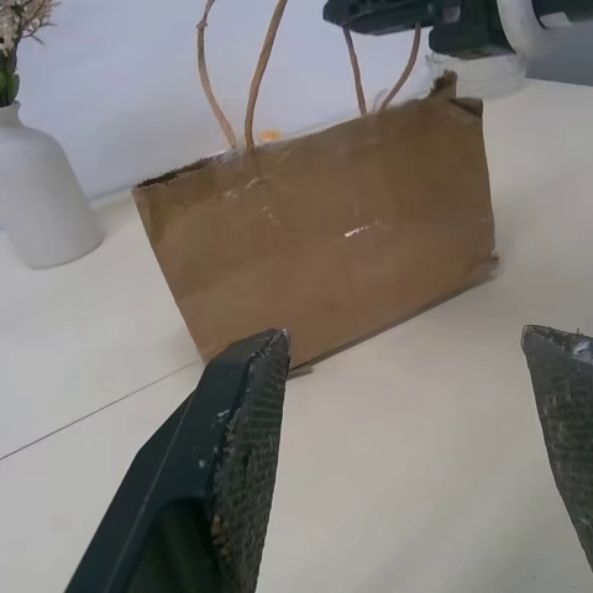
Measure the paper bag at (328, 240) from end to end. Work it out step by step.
Real size ≈ 19.9 cm
Endpoints: (169, 286), (489, 195)
Size in pixels = sqrt((489 - 169)^2 + (286 - 195)^2) = 333 px
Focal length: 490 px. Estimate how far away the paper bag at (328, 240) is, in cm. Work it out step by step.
Distance from the camera = focal length * real size / size in pixels = 490 * 19.9 / 333 = 29.3 cm
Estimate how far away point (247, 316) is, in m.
0.276
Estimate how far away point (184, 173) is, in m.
0.258
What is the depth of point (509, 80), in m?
0.683
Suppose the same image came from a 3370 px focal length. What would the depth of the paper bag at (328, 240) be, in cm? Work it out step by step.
Distance from the camera = focal length * real size / size in pixels = 3370 * 19.9 / 333 = 201.4 cm
